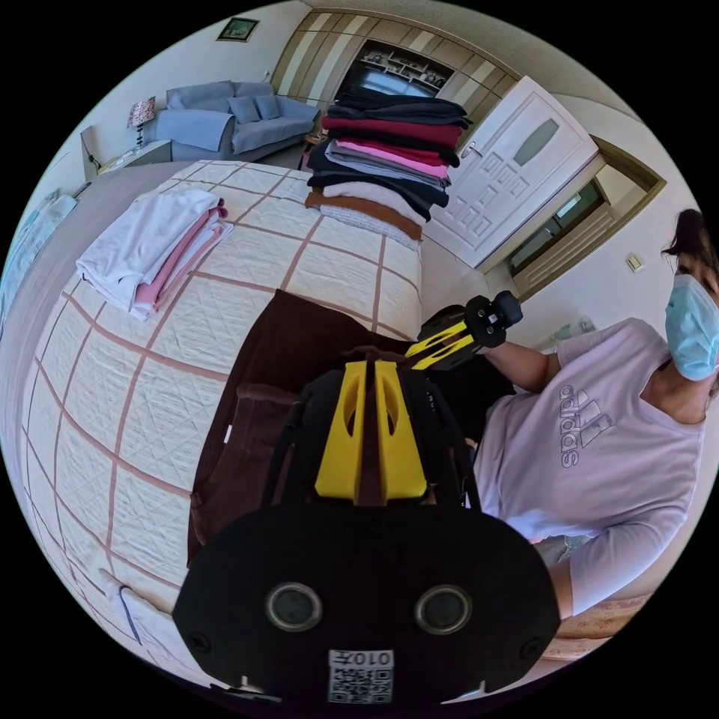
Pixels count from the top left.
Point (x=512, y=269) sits 3127 millimetres from the camera.
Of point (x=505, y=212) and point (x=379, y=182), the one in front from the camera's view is point (x=379, y=182).
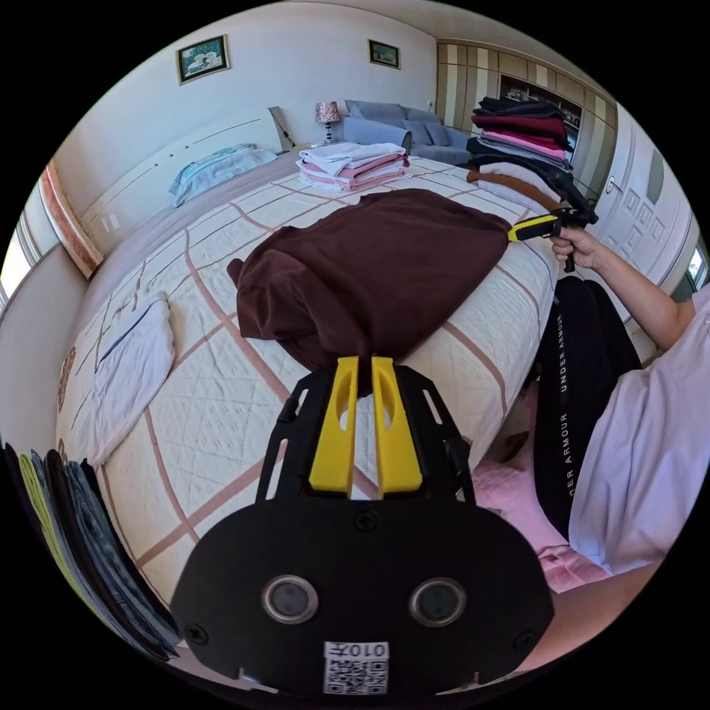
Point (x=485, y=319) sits 266 millimetres from the camera.
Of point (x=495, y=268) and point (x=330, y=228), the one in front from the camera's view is point (x=495, y=268).
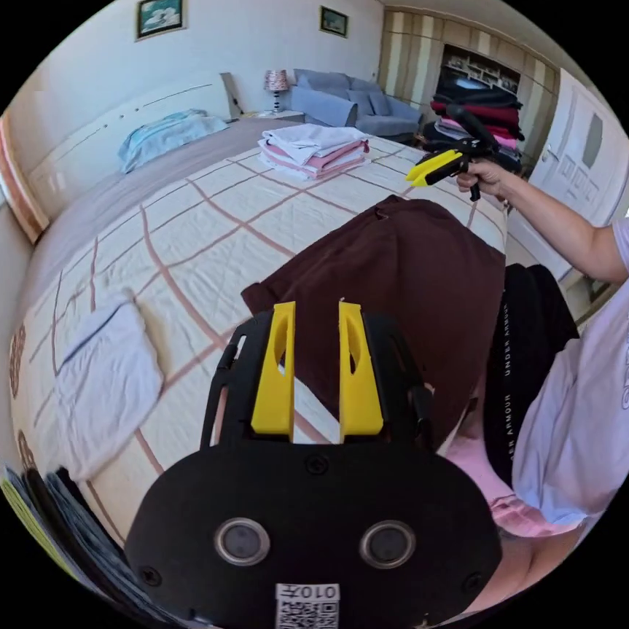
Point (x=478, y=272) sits 345 millimetres from the camera.
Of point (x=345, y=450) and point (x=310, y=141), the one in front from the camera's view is point (x=345, y=450).
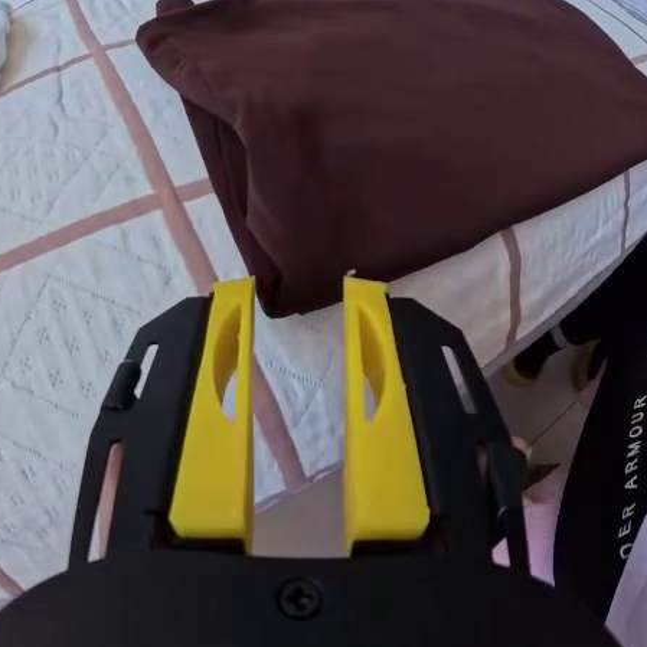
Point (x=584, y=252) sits 334 millimetres from the camera.
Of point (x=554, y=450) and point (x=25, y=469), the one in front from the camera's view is point (x=25, y=469).
